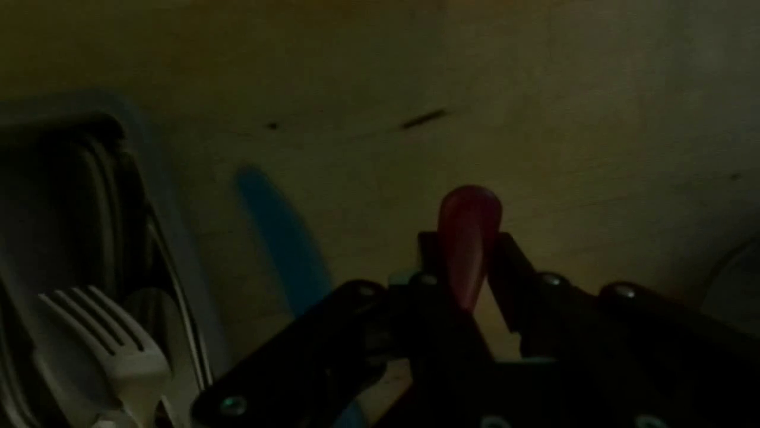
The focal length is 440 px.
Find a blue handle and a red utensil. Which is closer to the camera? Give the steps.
Blue handle: pixel (279, 238), depth ≈ 20.5 cm
Red utensil: pixel (466, 262), depth ≈ 15.4 cm
Comparison: 15.4 < 20.5
Closer: red utensil
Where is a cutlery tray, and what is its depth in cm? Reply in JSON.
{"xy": [184, 256], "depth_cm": 15.8}
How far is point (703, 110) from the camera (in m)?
0.209
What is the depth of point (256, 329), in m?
0.218
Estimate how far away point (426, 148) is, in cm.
20.0
